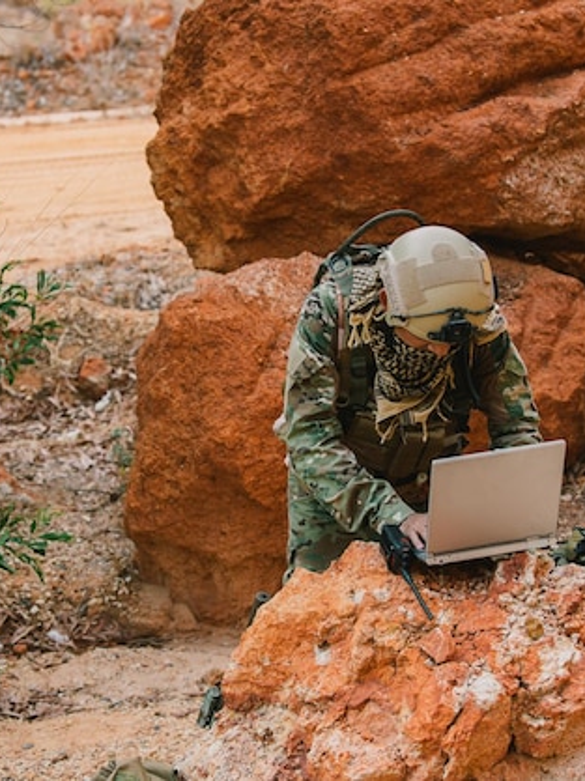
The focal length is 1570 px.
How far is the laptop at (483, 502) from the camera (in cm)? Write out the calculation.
Opposite edges: (419, 557), (564, 441)
Actual size ≈ 37.1 cm
Size in the image = sqrt((564 - 419)^2 + (557 - 441)^2) = 186 px
Depth = focal length * actual size / size in the image = 1570 * 37.1 / 186 = 313.2 cm
